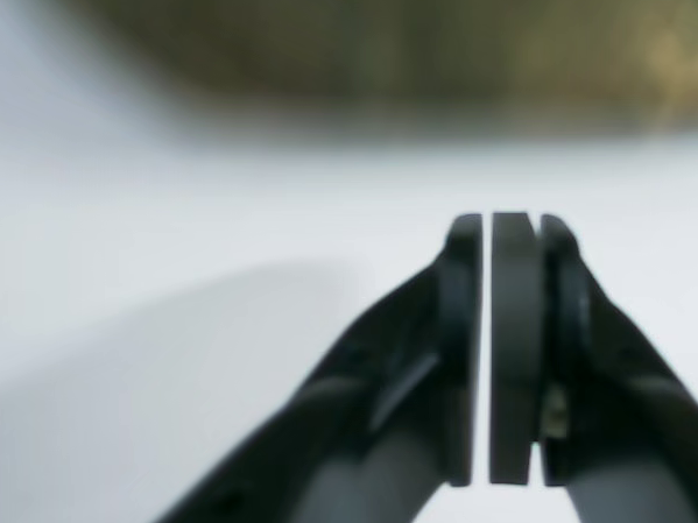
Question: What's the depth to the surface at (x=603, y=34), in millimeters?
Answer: 130

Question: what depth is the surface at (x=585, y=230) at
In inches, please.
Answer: 5.7

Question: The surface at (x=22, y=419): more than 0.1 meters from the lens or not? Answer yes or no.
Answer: yes

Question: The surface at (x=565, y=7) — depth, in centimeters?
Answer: 13.0

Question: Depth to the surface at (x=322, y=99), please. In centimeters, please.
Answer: 14.6

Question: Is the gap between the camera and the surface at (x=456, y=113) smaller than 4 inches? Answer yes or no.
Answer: no

